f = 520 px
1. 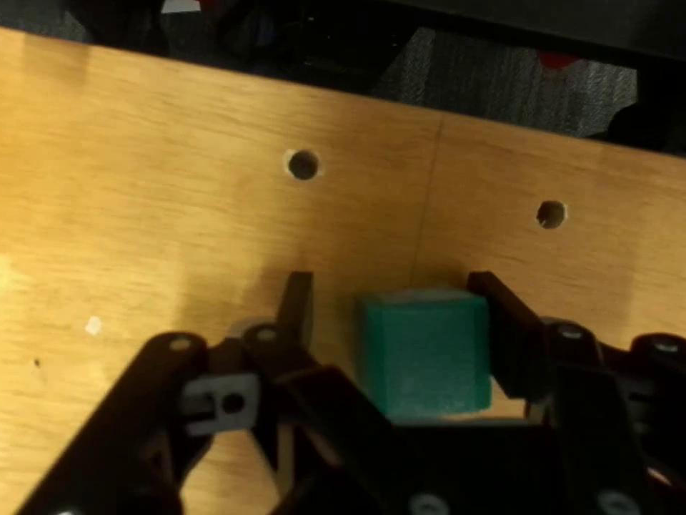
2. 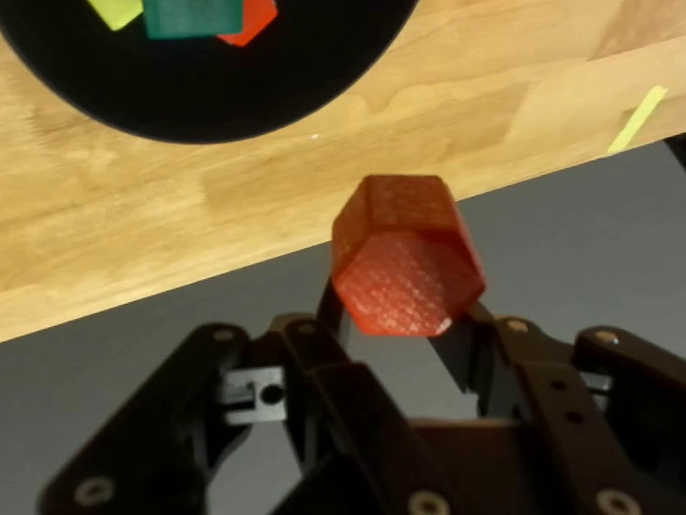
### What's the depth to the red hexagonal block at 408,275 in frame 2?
13.5 centimeters

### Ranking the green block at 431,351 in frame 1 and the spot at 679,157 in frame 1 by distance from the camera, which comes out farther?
the spot at 679,157 in frame 1

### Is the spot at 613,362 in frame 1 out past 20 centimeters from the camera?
nope

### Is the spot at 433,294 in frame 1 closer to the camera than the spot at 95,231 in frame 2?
yep

